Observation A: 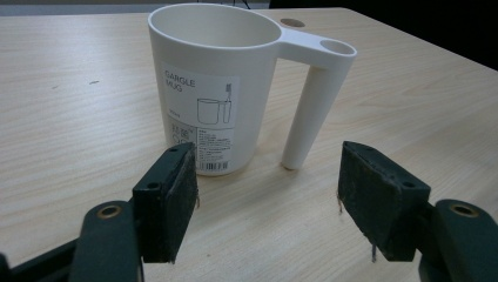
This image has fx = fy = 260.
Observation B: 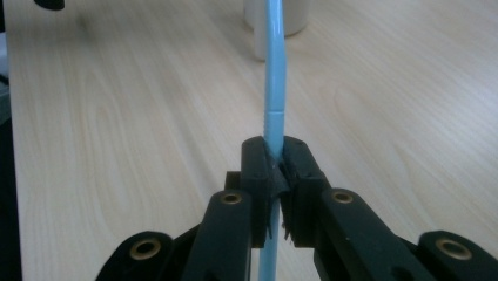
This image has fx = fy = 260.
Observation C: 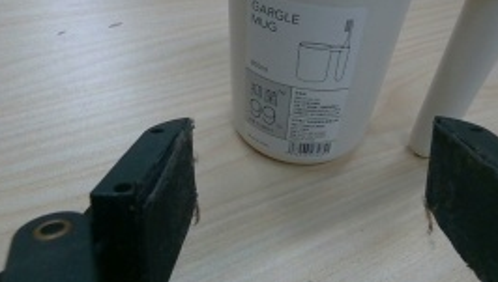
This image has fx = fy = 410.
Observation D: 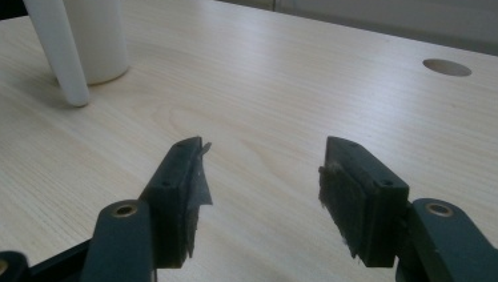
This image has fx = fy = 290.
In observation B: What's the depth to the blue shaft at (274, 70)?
Estimated at 8 cm.
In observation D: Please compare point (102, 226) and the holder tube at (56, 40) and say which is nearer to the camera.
Point (102, 226) is the nearer one.
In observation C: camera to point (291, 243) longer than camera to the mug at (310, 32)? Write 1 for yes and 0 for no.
1
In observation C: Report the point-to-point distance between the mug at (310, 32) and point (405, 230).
9 cm
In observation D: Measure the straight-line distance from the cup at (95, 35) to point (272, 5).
Estimated: 153 cm.
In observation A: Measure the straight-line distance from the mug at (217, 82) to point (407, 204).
It's about 10 cm.
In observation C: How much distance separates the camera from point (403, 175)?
Close to 19 cm.
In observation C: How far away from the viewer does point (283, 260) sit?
That's 16 cm.
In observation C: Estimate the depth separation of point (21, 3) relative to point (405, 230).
Point (21, 3) is 13 cm farther back.
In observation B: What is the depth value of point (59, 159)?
19 cm, roughly.
